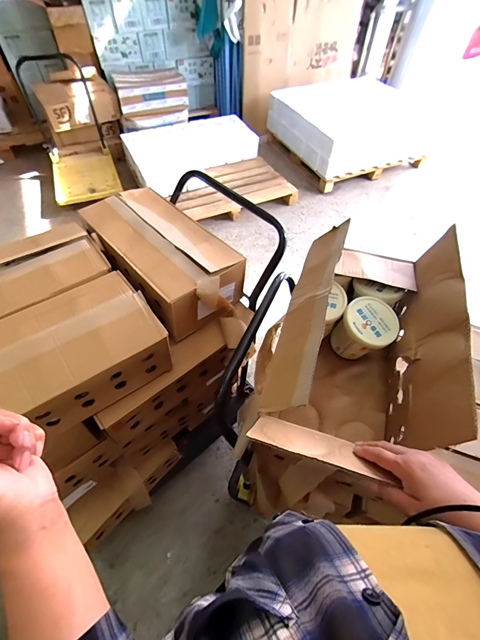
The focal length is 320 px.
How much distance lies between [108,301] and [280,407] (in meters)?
0.43

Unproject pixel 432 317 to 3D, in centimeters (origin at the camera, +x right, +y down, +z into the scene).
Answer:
(37.9, -0.6, 62.7)

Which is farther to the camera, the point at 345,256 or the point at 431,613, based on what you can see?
the point at 345,256

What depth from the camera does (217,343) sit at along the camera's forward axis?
850mm

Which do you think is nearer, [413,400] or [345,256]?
[413,400]

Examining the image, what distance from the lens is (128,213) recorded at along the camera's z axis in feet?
3.03

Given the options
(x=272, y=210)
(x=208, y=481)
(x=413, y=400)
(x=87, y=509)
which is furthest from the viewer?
(x=272, y=210)

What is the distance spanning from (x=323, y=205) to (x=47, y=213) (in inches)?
78.94

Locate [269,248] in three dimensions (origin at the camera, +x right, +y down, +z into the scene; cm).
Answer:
(19.5, -47.7, 212.6)

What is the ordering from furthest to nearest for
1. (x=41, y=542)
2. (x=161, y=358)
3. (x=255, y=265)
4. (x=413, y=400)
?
1. (x=255, y=265)
2. (x=161, y=358)
3. (x=413, y=400)
4. (x=41, y=542)

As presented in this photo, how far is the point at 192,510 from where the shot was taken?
124.9cm

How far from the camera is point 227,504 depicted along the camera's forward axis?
1.25 meters

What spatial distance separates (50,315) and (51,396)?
19.0cm

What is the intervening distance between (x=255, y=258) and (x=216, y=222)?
418 millimetres

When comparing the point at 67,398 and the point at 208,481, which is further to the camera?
the point at 208,481

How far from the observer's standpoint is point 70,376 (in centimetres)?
62.4

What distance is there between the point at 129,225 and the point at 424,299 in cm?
77.2

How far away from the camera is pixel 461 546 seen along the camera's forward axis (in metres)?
0.27

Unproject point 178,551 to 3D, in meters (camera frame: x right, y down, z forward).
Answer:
(-0.230, 0.862, 1.185)

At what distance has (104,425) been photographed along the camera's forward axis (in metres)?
0.72

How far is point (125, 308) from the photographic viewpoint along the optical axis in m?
0.68

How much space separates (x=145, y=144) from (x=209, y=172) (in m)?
0.51

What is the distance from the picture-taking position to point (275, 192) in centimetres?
234.8
